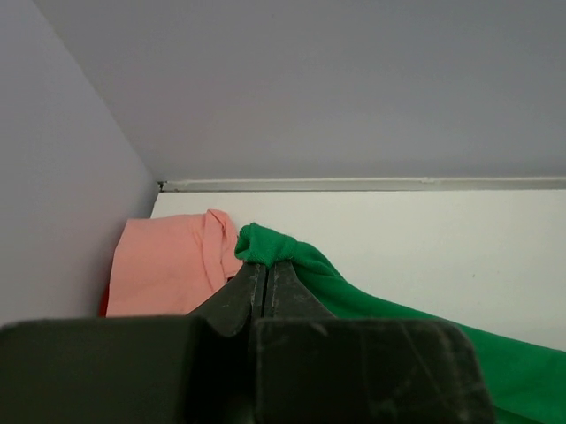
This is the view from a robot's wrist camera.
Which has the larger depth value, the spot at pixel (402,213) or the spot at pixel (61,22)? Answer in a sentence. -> I think the spot at pixel (402,213).
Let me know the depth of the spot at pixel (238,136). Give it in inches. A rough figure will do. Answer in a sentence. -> I'd estimate 27 inches.
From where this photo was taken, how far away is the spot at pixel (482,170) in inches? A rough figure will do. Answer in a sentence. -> It's roughly 28 inches from the lens.
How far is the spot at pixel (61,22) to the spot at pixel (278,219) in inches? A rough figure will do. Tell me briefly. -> Just about 19 inches.
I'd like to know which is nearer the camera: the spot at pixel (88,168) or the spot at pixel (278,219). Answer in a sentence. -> That's the spot at pixel (88,168).
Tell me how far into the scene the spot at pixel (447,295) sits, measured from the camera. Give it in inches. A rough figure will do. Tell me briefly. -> About 23 inches from the camera.
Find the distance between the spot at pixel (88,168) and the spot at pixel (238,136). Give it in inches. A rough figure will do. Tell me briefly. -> ~11 inches
